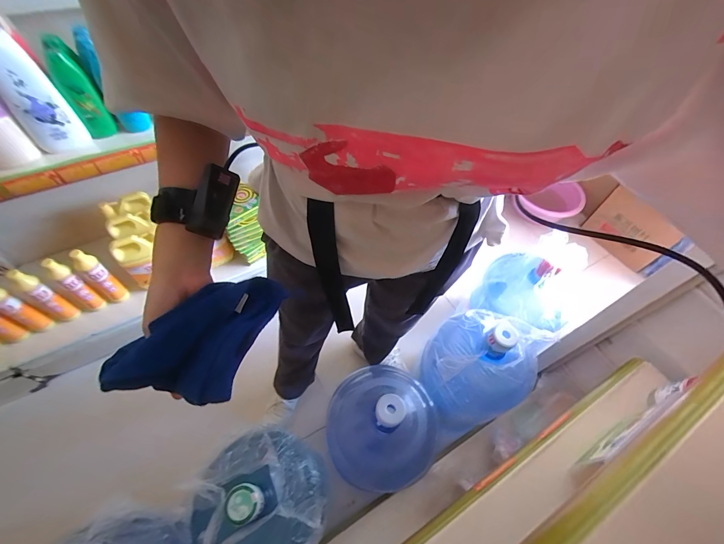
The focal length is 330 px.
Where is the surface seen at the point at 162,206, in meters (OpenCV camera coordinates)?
(-0.189, -0.062, 0.311)

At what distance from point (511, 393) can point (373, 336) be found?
369 mm

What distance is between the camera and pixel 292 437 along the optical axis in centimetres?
68.4

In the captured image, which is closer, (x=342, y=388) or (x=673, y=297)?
(x=673, y=297)

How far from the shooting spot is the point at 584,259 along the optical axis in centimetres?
80.2

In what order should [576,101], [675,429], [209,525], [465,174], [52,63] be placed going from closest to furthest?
[576,101]
[465,174]
[675,429]
[209,525]
[52,63]

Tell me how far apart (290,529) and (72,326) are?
0.912 meters

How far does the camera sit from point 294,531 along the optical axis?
582 millimetres

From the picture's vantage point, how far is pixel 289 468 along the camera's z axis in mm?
643

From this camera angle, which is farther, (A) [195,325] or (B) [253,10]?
(A) [195,325]

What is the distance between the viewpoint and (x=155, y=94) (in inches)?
10.42

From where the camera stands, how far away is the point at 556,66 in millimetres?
161

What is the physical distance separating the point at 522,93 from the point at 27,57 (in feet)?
2.866

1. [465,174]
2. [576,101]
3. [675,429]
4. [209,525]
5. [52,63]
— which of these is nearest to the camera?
[576,101]

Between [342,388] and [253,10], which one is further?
[342,388]

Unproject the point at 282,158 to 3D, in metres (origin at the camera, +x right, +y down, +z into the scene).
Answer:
(-0.059, -0.084, 0.244)

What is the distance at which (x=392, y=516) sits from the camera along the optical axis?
0.773 m

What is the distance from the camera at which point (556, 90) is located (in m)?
0.166

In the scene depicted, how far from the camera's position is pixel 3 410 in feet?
3.354

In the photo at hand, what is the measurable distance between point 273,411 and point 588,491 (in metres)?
0.837

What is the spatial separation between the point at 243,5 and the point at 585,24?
16.8 centimetres

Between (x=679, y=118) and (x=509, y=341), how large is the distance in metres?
0.590

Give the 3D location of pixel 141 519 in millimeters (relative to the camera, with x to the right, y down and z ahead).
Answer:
(-402, 451, 599)
